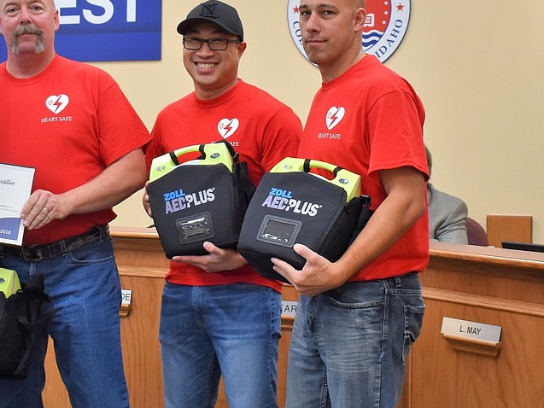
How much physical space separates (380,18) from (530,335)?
111 inches

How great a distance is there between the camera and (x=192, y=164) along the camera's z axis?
2015 millimetres

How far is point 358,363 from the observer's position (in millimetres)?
1742

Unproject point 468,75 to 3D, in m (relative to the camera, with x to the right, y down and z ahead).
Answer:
(1.06, -0.70, 4.60)

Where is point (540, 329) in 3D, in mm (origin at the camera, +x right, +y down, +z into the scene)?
(703, 328, 2226)

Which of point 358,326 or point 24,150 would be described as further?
point 24,150

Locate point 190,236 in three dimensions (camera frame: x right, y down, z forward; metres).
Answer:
(-0.19, 0.08, 2.01)

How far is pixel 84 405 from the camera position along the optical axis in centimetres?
223

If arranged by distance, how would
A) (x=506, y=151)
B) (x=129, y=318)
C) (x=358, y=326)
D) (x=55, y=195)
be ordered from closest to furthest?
(x=358, y=326) < (x=55, y=195) < (x=129, y=318) < (x=506, y=151)

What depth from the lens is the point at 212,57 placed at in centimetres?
220

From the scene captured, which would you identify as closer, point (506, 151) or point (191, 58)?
point (191, 58)

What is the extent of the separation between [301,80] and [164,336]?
116 inches

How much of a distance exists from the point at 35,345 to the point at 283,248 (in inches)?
34.3

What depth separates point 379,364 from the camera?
1.75 metres

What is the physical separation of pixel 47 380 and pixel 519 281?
1651mm

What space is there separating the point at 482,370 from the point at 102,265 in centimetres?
108

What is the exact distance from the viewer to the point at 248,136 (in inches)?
85.7

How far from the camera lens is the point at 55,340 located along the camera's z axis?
7.43 ft

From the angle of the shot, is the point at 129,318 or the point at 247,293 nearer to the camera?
the point at 247,293

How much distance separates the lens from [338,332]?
1.77 m

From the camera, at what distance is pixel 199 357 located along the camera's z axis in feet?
7.18

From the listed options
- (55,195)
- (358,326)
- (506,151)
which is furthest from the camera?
(506,151)

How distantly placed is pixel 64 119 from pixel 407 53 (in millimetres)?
2892
